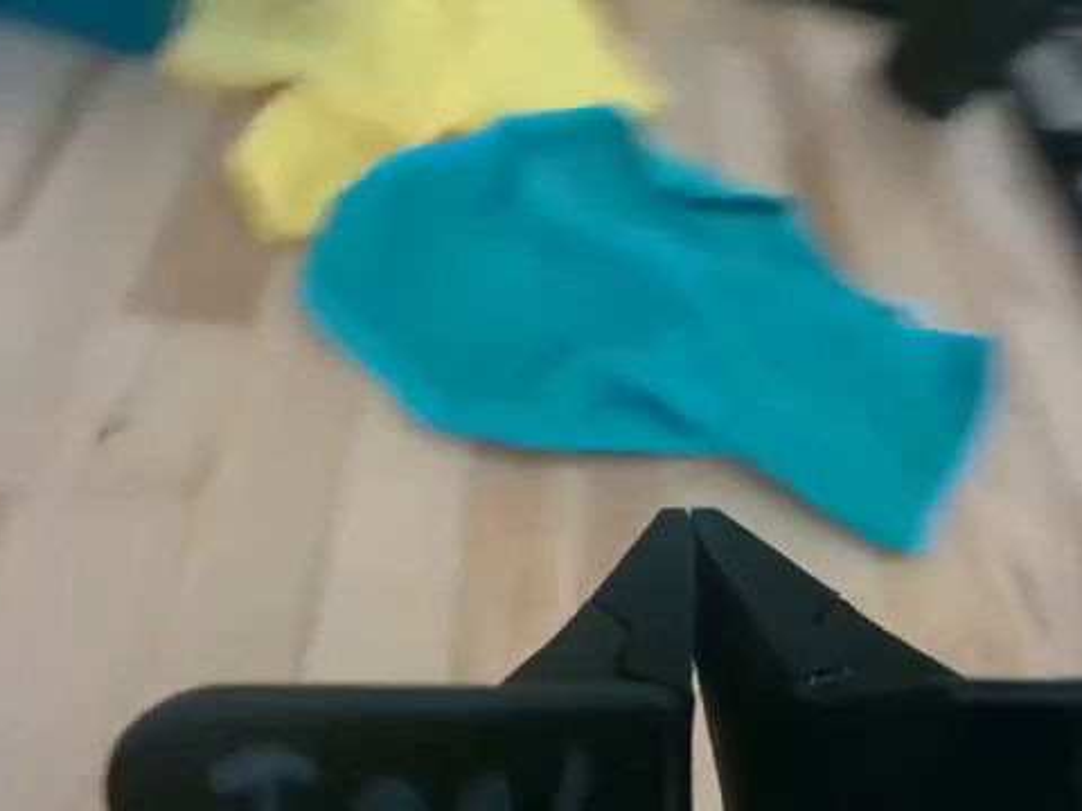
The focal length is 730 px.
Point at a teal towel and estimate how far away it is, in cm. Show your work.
Pixel: (591, 302)
Opposite edges: (331, 217), (991, 393)
Size in pixels = sqrt((991 - 331)^2 + (393 - 217)^2) = 683 px
Physical size ≈ 33.1 cm
Depth = focal length * physical size / size in pixels = 730 * 33.1 / 683 = 35.4 cm
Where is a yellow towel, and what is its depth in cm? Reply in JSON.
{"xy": [404, 70], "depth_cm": 37.1}
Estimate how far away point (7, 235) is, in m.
0.274
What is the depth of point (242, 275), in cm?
29.5
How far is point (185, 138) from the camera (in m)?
0.324
